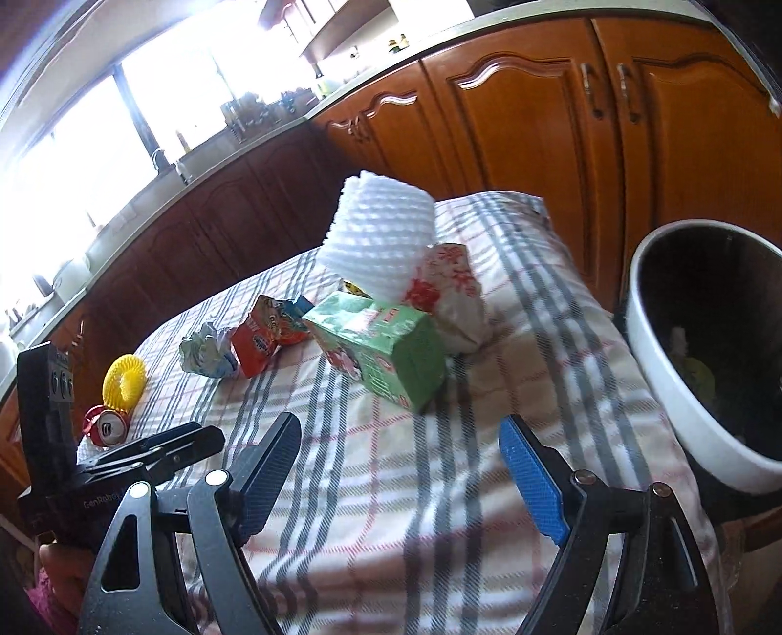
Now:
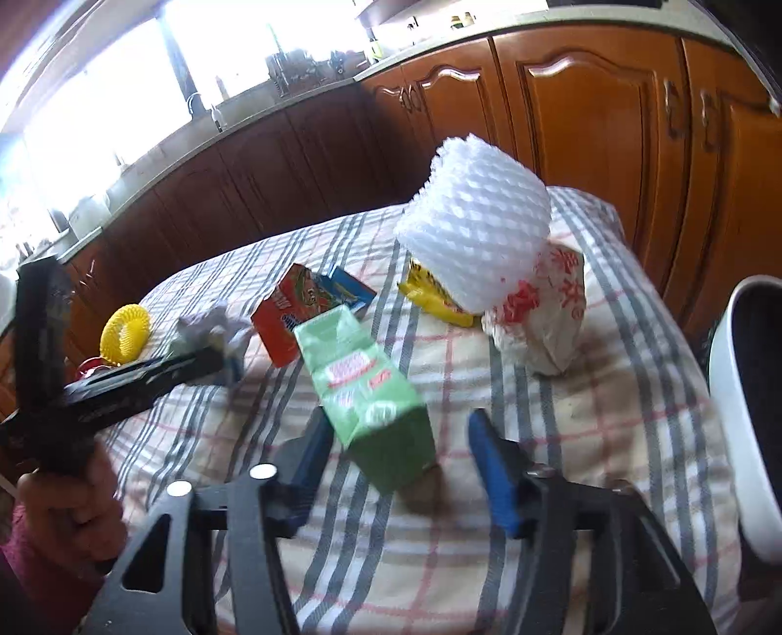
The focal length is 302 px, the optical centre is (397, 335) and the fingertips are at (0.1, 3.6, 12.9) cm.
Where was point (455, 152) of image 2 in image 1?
[349, 187]
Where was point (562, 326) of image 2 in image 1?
[463, 306]
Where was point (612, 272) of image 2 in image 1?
[515, 255]
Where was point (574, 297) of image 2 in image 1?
[465, 281]
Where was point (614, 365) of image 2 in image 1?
[515, 331]
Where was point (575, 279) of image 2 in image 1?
[462, 266]
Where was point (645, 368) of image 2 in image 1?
[544, 328]
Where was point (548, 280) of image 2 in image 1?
[441, 274]
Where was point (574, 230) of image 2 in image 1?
[487, 227]
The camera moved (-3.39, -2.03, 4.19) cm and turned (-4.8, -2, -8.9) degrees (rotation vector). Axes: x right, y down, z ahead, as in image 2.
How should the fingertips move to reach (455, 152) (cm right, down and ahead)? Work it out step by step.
In image 1: (349, 187)
Lens distortion: too large to triangulate
Depth ≈ 11.1 cm
Right of the camera ≈ 2.5 cm
Down from the camera ≈ -7.9 cm
Offset = (right, down, depth) − fingertips = (2.5, -7.9, 11.1) − (0.1, 3.6, 12.9) = (2.4, -11.5, -1.8) cm
Between the fingers? no
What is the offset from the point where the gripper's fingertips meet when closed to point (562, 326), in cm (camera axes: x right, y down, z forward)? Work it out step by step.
In image 1: (463, 306)
Lens distortion: too large to triangulate
Depth ≈ 11.7 cm
Right of the camera ≈ 7.1 cm
Down from the camera ≈ -0.4 cm
Offset = (right, down, depth) − fingertips = (7.1, -0.4, 11.7) − (0.1, 3.6, 12.9) = (7.0, -4.0, -1.2) cm
Between the fingers? no
